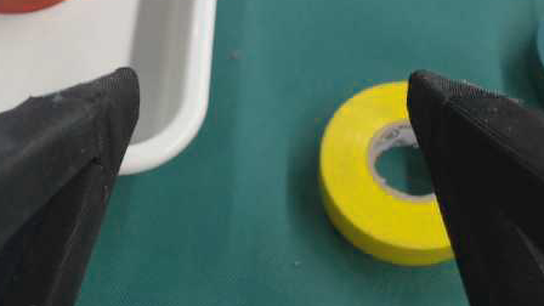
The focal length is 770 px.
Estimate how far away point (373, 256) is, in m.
0.31
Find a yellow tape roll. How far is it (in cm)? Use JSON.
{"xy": [398, 226], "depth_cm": 29.4}
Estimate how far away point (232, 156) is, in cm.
33.2
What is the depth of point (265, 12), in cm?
37.5
